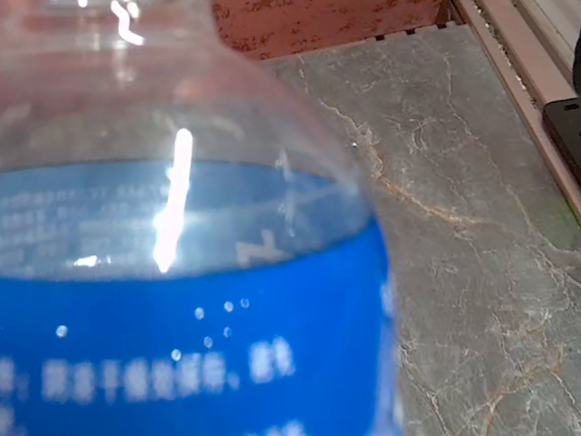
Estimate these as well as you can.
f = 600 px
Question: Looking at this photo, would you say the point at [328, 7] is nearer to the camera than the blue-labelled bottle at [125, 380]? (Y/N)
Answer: N

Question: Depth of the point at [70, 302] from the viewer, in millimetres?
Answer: 47 millimetres

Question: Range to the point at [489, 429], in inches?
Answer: 14.8 inches

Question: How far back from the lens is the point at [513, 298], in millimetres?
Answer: 427 millimetres

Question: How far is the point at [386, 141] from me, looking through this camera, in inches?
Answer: 21.0 inches

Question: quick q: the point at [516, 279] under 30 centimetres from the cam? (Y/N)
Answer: N

